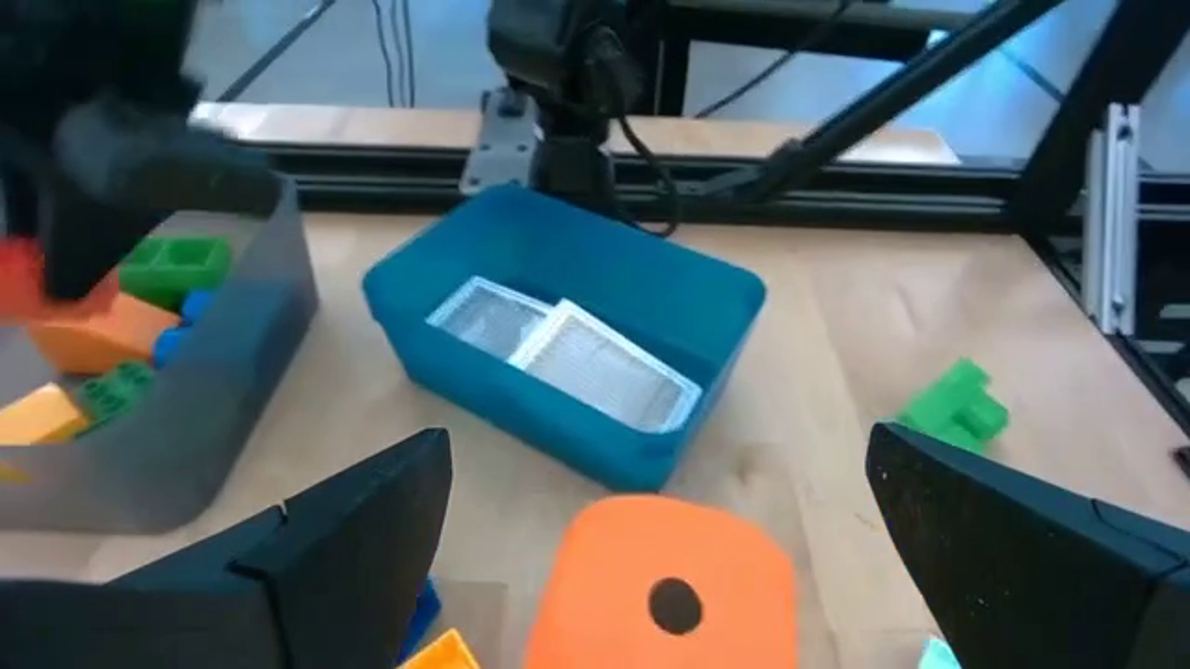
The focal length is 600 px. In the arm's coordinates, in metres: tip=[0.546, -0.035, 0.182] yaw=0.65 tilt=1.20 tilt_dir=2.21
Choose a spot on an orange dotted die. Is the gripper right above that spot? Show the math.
Orange dotted die: pixel (664, 586)
Spot straight below the gripper: (622, 658)
Error right in the picture ≈ 0.014 m
Error up in the picture ≈ 0.021 m
Picture right, in the arm's axes = (cos(yaw), sin(yaw)) = (cos(0.65), sin(0.65)) = (0.796, 0.605)
Picture up, in the arm's axes = (-sin(yaw), cos(yaw)) = (-0.605, 0.796)
Move = error right * picture right + error up * picture up = 0.014 * (0.796, 0.605) + 0.021 * (-0.605, 0.796) = (-0.002, 0.025) m
Goal = tip + move = (0.546, -0.035) + (-0.002, 0.025) = (0.544, -0.010) m
Distance to move = sqrt((-0.002)^2 + 0.025^2) = 0.025 m
Lined up (within 0.02 m)? 0.025 >= 0.02, so no
